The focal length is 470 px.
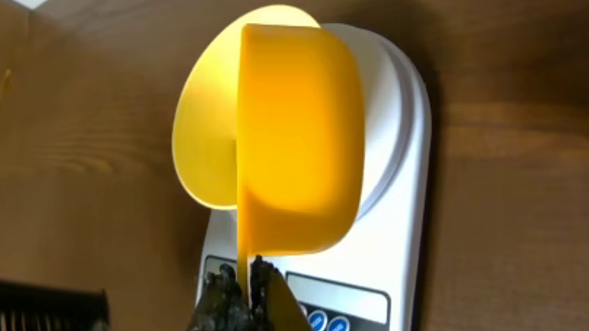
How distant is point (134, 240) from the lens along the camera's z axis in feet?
1.41

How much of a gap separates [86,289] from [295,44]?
43.4 centimetres

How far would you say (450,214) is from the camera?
26.1 cm

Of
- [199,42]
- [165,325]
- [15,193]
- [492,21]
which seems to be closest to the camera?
[492,21]

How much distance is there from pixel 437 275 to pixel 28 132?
0.67 m

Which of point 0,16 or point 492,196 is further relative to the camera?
point 0,16

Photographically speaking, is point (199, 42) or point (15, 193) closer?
point (199, 42)

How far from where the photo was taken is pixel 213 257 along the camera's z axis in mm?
327

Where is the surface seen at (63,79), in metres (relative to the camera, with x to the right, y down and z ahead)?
(-0.347, -0.130, 0.665)

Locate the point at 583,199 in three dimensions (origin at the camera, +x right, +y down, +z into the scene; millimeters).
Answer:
(127, 15, 227)

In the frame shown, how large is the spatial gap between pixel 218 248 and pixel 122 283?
0.15 m

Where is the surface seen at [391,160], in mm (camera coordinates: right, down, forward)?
(49, -3, 253)

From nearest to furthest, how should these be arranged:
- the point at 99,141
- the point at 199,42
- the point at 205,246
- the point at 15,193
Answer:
1. the point at 205,246
2. the point at 199,42
3. the point at 99,141
4. the point at 15,193

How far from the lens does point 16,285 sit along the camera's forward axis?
0.738 ft

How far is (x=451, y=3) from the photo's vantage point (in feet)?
0.97

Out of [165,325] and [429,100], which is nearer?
[429,100]

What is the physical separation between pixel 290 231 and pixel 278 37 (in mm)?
45

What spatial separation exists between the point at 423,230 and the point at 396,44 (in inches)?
4.81

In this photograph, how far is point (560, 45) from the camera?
25.1 cm

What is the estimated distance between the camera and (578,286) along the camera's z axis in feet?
0.72

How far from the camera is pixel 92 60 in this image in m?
0.62

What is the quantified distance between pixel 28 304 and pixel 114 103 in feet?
1.16

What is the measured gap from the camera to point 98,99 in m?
0.57
